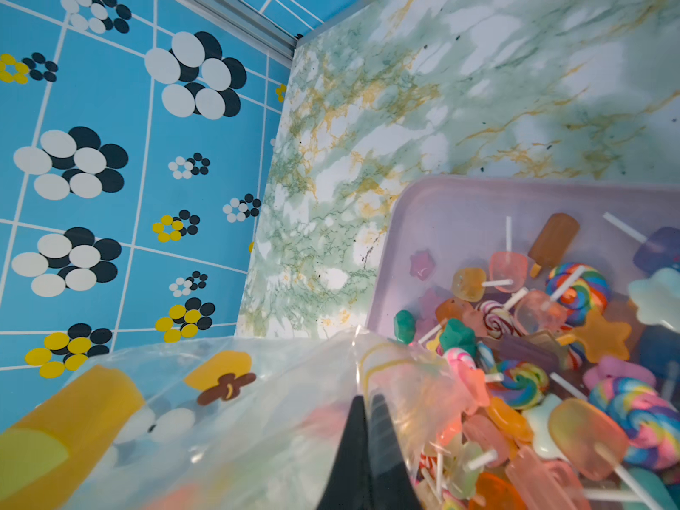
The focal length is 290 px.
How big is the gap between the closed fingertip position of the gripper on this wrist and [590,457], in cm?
8.4

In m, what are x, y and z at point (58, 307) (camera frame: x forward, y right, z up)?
(0.474, -0.434, -0.075)

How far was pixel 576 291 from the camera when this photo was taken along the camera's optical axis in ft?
0.43

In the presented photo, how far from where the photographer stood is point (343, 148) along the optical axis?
32.8cm

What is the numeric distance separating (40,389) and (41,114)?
15.44 inches

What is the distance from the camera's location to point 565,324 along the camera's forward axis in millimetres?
133

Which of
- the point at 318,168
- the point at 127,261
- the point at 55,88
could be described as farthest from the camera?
the point at 127,261

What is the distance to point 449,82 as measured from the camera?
0.22 meters

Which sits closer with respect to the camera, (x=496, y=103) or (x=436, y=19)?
(x=496, y=103)

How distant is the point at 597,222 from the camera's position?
137 mm

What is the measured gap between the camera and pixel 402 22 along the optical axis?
10.95 inches

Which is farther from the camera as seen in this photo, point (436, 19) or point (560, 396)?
point (436, 19)

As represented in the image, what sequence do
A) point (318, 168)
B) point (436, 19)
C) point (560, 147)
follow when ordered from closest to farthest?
point (560, 147) → point (436, 19) → point (318, 168)

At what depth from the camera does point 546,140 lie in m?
0.16

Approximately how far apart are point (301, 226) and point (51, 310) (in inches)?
16.50

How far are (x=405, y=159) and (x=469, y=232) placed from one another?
94 millimetres

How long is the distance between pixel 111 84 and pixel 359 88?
1.259ft

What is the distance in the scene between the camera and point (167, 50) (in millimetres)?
465

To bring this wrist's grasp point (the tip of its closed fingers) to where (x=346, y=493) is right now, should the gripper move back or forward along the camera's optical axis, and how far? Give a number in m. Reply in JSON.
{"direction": "back", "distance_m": 0.036}

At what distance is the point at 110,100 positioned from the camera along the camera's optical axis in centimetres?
44.4

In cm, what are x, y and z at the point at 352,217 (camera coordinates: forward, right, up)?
(29.9, 1.5, 3.8)

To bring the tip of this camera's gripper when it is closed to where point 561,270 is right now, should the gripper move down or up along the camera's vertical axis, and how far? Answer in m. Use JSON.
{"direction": "up", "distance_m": 0.041}

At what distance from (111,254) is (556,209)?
59.8 centimetres

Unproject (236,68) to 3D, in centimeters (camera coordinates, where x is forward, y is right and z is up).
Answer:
(51.9, -18.4, 31.4)

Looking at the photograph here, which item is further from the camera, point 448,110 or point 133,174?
point 133,174

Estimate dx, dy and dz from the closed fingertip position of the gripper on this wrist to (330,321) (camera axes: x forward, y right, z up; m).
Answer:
(0.209, -0.015, -0.016)

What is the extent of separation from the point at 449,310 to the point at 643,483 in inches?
4.28
